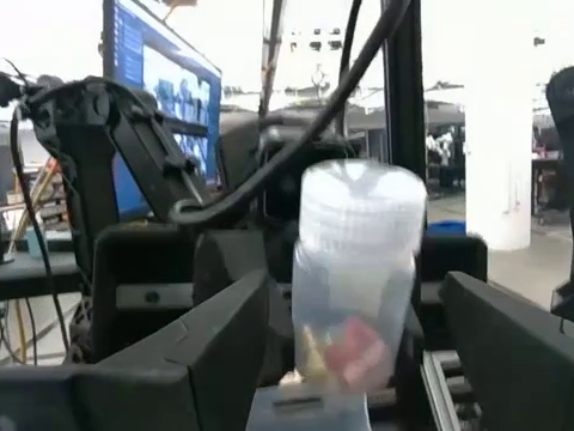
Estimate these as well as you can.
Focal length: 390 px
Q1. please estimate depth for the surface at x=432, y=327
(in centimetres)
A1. The depth of the surface at x=432, y=327 is 20.3 centimetres.

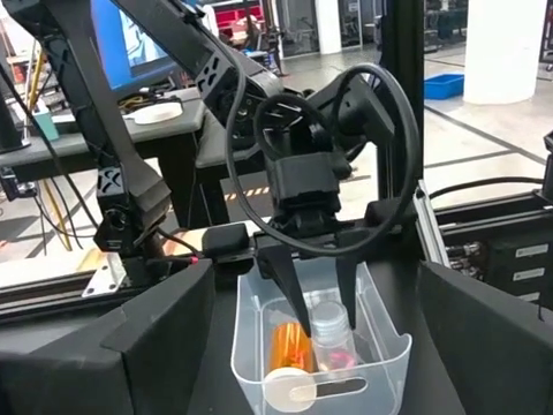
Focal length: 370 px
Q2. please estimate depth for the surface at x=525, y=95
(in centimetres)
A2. The depth of the surface at x=525, y=95 is 342.7 centimetres.

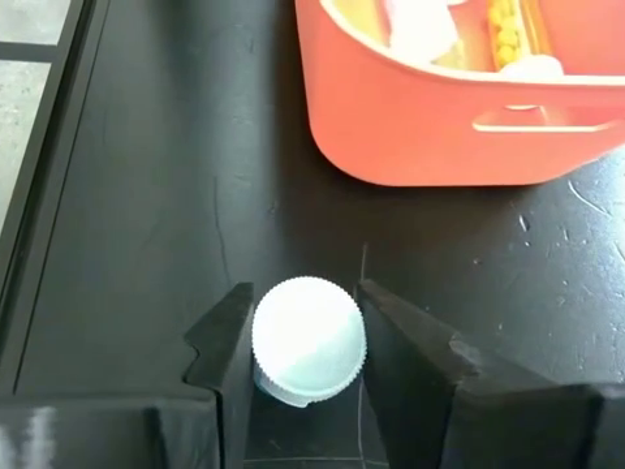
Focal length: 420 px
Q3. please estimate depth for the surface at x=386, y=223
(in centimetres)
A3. The depth of the surface at x=386, y=223 is 17.8 centimetres.

